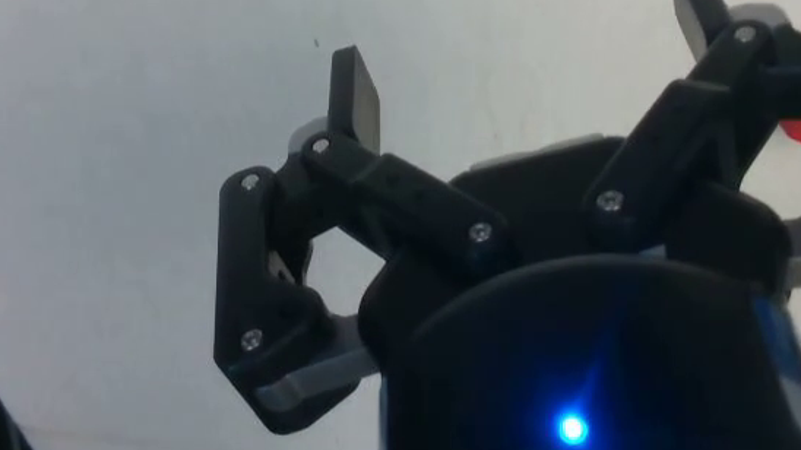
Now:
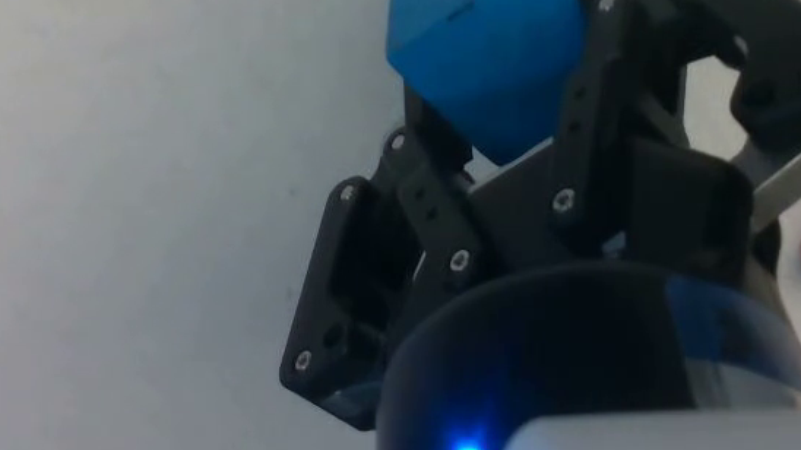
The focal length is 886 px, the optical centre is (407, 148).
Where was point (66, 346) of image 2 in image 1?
[66, 52]
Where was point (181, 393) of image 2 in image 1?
[167, 128]
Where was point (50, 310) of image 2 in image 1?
[66, 7]
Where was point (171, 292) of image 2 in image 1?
[202, 14]
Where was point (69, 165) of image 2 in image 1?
out of view
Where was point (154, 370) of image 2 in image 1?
[149, 97]
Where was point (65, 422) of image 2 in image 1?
[27, 140]
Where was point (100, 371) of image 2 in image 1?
[90, 88]
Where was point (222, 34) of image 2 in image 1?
out of view
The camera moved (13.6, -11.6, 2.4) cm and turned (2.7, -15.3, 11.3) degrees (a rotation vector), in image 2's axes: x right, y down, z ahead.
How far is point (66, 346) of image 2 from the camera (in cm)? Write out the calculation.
Match in image 1: (66, 52)
Lens distortion: small
Corrected for the turn = (66, 52) rotated by (-2.7, 15.3, -11.3) degrees = (310, 140)
Parallax in x = 310 - 66 = 244 px
Pixels from centre = 310 - 407 = -97 px
Depth = (focal length * move right - pixels from centre * move ahead) / parallax = (886 * 13.6 - (-97) * 2.4) / 244 = (12049.6 - (-232.8)) / 244 = 12282.4 / 244 = 50.3 cm
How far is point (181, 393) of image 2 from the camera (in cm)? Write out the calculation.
Match in image 1: (167, 128)
Lens distortion: small
Corrected for the turn = (167, 128) rotated by (-2.7, 15.3, -11.3) degrees = (412, 193)
Parallax in x = 412 - 181 = 231 px
Pixels from centre = 412 - 407 = 5 px
Depth = (focal length * move right - pixels from centre * move ahead) / parallax = (886 * 13.6 - 5 * 2.4) / 231 = (12049.6 - 12) / 231 = 12037.6 / 231 = 52.1 cm
